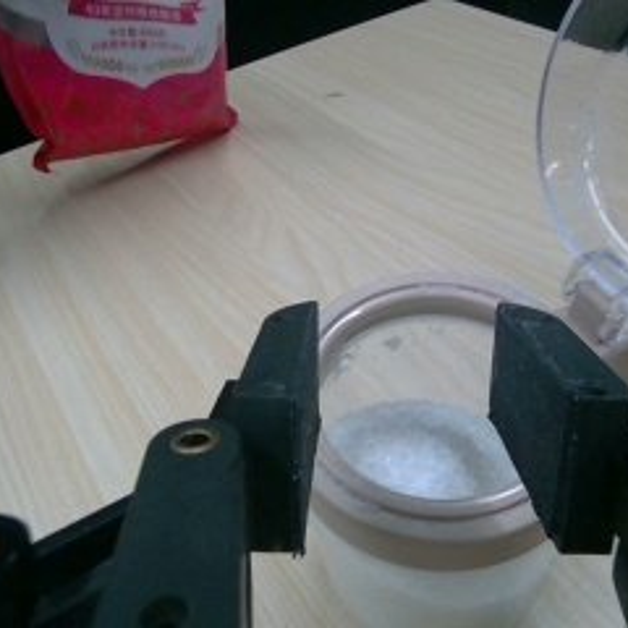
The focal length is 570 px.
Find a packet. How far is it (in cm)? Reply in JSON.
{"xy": [111, 64], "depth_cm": 34.8}
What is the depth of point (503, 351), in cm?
9.8
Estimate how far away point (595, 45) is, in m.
0.135
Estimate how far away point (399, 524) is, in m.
0.119
